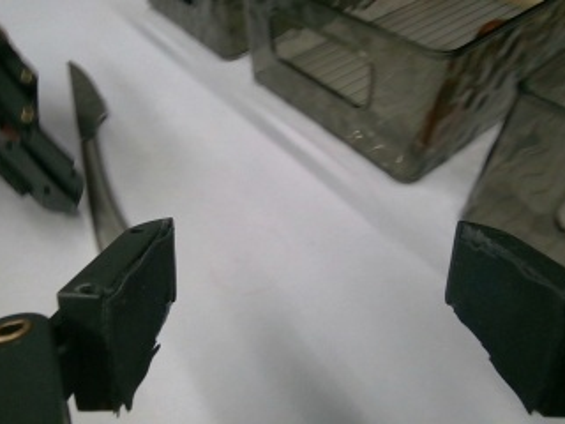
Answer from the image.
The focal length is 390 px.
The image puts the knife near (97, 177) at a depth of 23 cm.
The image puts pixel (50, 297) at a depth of 18 cm.
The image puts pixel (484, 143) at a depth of 23 cm.
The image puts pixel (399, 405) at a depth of 14 cm.
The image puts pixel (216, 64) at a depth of 30 cm.
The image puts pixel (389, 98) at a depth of 19 cm.
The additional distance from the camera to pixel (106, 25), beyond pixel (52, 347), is 30 cm.
